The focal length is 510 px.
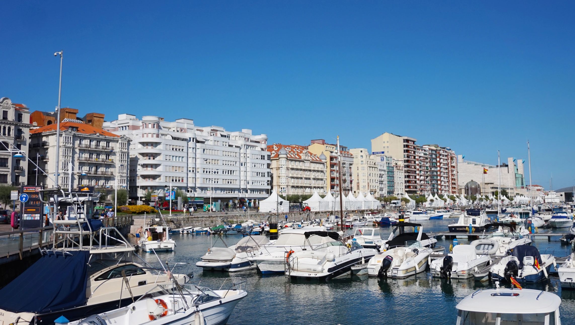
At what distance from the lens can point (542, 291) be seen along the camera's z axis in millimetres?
15914

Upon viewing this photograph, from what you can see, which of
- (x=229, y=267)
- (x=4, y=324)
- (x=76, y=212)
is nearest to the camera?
(x=4, y=324)

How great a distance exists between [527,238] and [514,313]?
4068 centimetres

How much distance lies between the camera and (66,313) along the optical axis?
17.0 meters

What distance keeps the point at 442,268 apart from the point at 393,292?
180 inches

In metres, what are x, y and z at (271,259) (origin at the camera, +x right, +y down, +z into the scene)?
(-1.05, 6.31, 33.38)

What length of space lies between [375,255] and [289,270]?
19.1ft

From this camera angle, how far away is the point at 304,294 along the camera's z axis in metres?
27.1

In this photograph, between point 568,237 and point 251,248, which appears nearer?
point 251,248

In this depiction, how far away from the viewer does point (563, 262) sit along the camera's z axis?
33406 mm

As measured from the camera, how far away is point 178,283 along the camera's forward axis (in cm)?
1738

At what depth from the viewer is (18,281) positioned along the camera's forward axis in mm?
17500

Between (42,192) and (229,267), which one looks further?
(229,267)

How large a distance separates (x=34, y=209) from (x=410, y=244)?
1056 inches

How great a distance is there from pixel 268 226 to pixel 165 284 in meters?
59.8

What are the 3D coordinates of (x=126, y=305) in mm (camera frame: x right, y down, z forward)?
(-6081, 5379, 19359)

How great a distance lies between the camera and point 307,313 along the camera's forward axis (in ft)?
75.9

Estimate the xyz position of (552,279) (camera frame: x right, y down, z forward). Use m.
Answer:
(15.38, 6.79, 29.78)

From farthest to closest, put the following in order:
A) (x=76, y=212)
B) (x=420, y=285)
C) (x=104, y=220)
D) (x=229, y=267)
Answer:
(x=104, y=220), (x=229, y=267), (x=420, y=285), (x=76, y=212)

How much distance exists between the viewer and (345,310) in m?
23.8

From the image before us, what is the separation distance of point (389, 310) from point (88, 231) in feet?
44.6

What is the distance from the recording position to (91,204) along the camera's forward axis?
3728 cm

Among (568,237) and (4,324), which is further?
(568,237)
